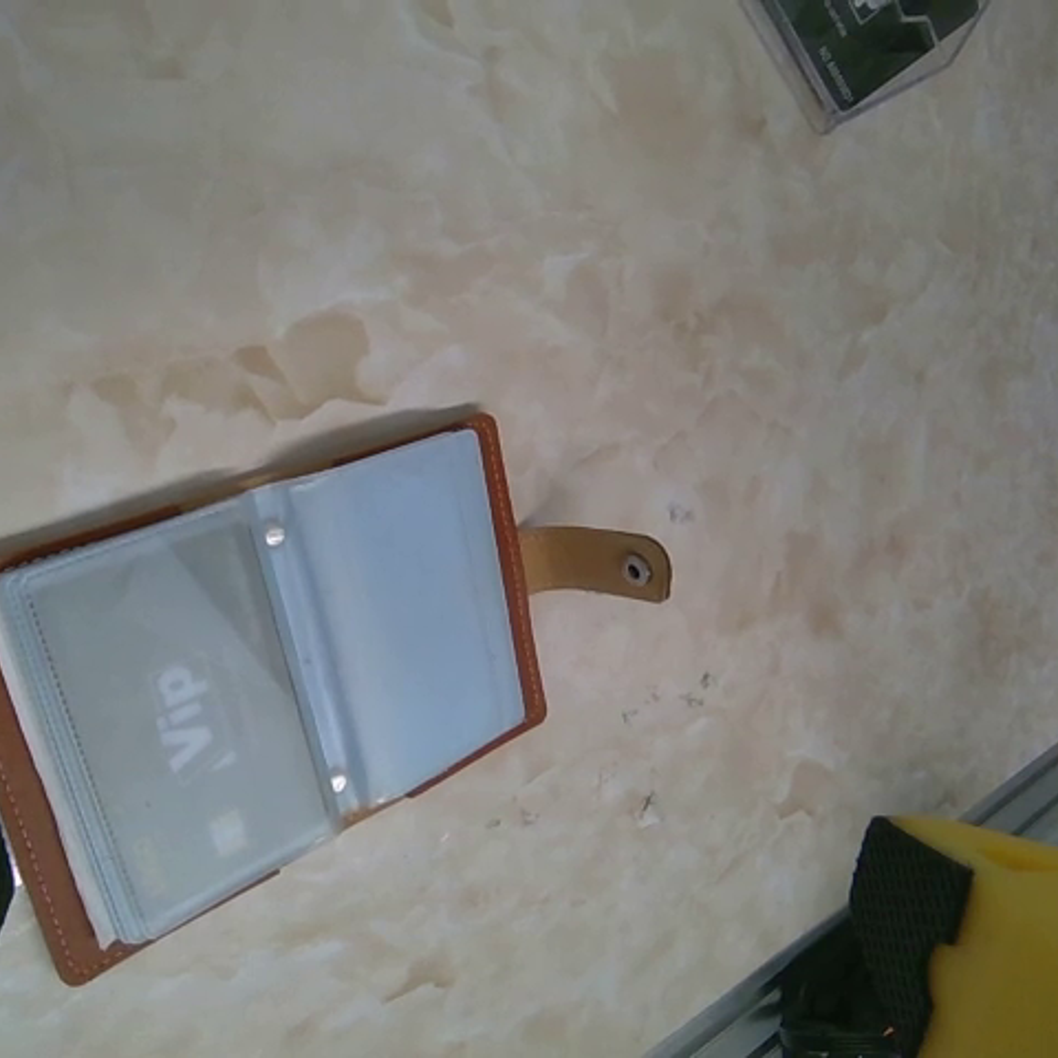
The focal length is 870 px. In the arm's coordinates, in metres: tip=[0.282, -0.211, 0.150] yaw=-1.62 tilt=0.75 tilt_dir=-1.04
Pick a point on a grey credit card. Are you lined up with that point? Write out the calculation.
Grey credit card: at (175, 708)
Going straight down, the gripper lands at: (86, 654)
Error right in the picture: about 0.020 m
Error up in the picture: about -0.015 m
Picture right, in the arm's axes = (cos(yaw), sin(yaw)) = (cos(-1.62), sin(-1.62)) = (-0.049, -0.999)
Picture up, in the arm's axes = (-sin(yaw), cos(yaw)) = (0.999, -0.049)
Move = error right * picture right + error up * picture up = 0.020 * (-0.049, -0.999) + (-0.015) * (0.999, -0.049) = (-0.016, -0.019) m
New position = tip + move = (0.282, -0.211) + (-0.016, -0.019) = (0.266, -0.230) m
Length of the move = sqrt((-0.016)^2 + (-0.019)^2) = 0.025 m
Lined up (within 0.02 m)? 0.025 >= 0.02, so no
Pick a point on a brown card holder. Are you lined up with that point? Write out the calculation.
Brown card holder: at (395, 594)
Going straight down, the gripper lands at: (86, 654)
Error right in the picture: about 0.083 m
Error up in the picture: about 0.007 m
Picture right, in the arm's axes = (cos(yaw), sin(yaw)) = (cos(-1.62), sin(-1.62)) = (-0.049, -0.999)
Picture up, in the arm's axes = (-sin(yaw), cos(yaw)) = (0.999, -0.049)
Move = error right * picture right + error up * picture up = 0.083 * (-0.049, -0.999) + 0.007 * (0.999, -0.049) = (0.003, -0.083) m
New position = tip + move = (0.282, -0.211) + (0.003, -0.083) = (0.285, -0.294) m
Length of the move = sqrt(0.003^2 + (-0.083)^2) = 0.083 m
Lined up (within 0.02 m)? 0.083 >= 0.02, so no
